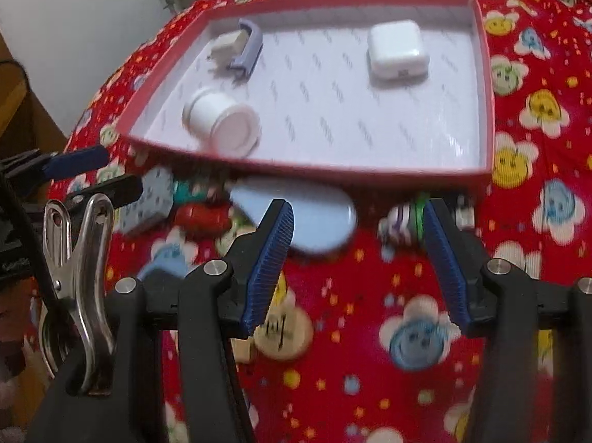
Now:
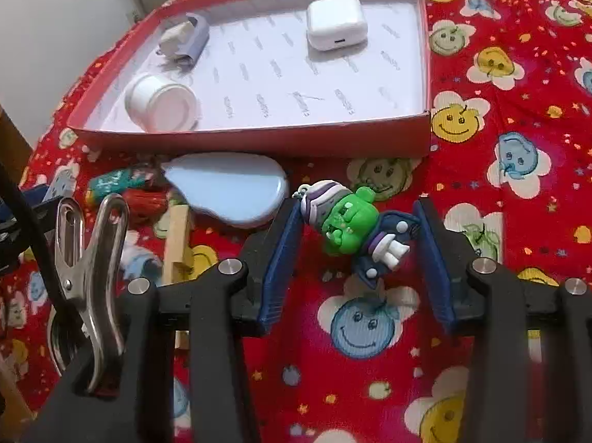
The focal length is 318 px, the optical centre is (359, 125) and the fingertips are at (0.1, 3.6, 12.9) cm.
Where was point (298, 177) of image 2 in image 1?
[365, 208]
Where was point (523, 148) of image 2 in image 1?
[564, 196]
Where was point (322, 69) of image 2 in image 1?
[384, 98]
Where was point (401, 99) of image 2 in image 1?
[461, 141]
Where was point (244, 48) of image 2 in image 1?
[302, 64]
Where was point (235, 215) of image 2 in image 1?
[305, 242]
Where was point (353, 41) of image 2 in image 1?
[415, 73]
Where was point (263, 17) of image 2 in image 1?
[319, 31]
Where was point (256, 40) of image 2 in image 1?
[314, 57]
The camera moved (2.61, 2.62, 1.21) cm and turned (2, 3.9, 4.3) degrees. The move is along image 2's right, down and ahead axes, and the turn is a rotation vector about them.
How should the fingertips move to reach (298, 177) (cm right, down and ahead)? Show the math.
Same point in image 1: (365, 208)
Lens distortion: small
Corrected for the turn = (365, 208) rotated by (-2, -3.9, -4.3) degrees = (350, 220)
Parallax in x = 350 - 298 = 52 px
Pixels from centre = 350 - 359 = -9 px
Depth = (focal length × move right - pixels from centre × move ahead) / parallax = (318 × 2.61 - (-9) × 1.21) / 52 = (829.98 - (-10.89)) / 52 = 840.87 / 52 = 16.2 cm
Right of the camera = (x - centre x) × depth / focal length = (298 - 359) × 16.2 / 318 = -3.1 cm
Down from the camera = (y - centre y) × depth / focal length = (177 - 125) × 16.2 / 318 = 2.6 cm
From the fingertips = (right, down, depth) - fingertips = (-3.1, 2.6, 16.2) - (0.1, 3.6, 12.9) = (-3.2, -1.0, 3.3) cm
Would the fingertips close on that exact spot? no
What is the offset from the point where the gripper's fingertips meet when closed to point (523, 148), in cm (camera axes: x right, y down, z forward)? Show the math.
Same point in image 1: (564, 196)
Lens distortion: too large to triangulate
Depth ≈ 14.7 cm
Right of the camera ≈ 8.4 cm
Down from the camera ≈ 1.2 cm
From the fingertips = (right, down, depth) - fingertips = (8.4, 1.2, 14.7) - (0.1, 3.6, 12.9) = (8.3, -2.4, 1.8) cm
Would the fingertips close on that exact spot? no
